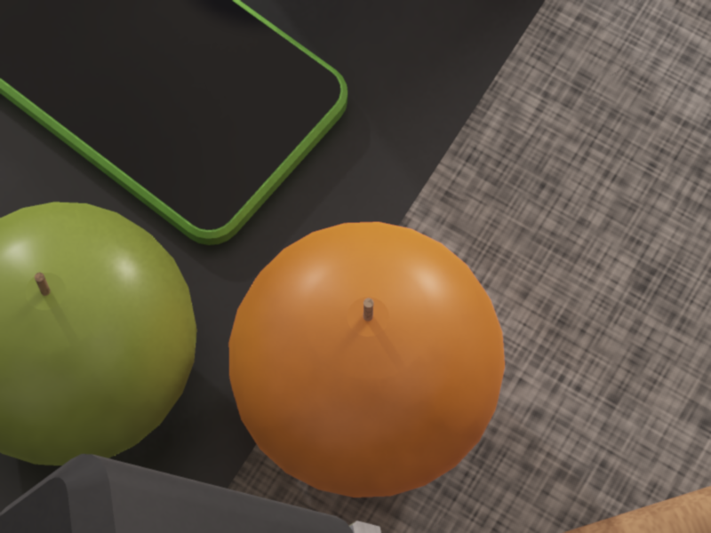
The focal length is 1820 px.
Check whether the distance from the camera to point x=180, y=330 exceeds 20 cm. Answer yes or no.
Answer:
yes
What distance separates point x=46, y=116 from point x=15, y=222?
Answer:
about 7.5 cm
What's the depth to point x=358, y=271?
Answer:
about 46.8 cm
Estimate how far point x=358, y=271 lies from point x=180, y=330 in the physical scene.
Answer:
about 5.2 cm
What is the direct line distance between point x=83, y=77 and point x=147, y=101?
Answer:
about 2.1 cm
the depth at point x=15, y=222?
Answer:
about 48.3 cm
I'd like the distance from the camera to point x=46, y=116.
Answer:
about 55.0 cm
